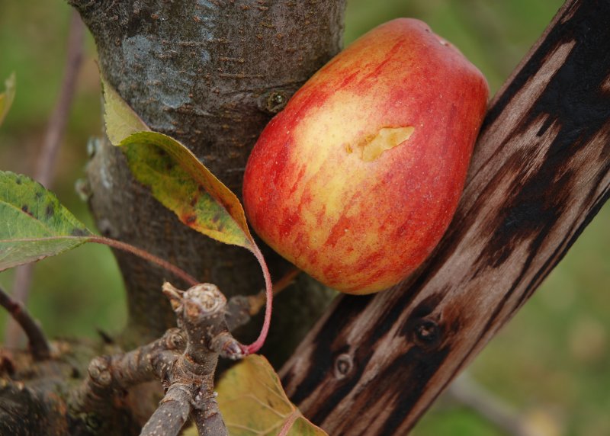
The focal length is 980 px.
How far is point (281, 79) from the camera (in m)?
0.282
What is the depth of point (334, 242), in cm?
26.4
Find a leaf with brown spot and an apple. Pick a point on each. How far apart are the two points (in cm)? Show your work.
Leaf with brown spot: at (180, 184), depth ≈ 28.3 cm
Apple: at (369, 158), depth ≈ 25.9 cm
Offset in the image plane ≈ 5.4 cm
Depth offset = 28.3 - 25.9 = 2.4 cm
Distance = sqrt(offset in the image plane^2 + depth offset^2) = sqrt(5.4^2 + 2.4^2) = 5.9 cm
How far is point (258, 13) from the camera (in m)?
0.269
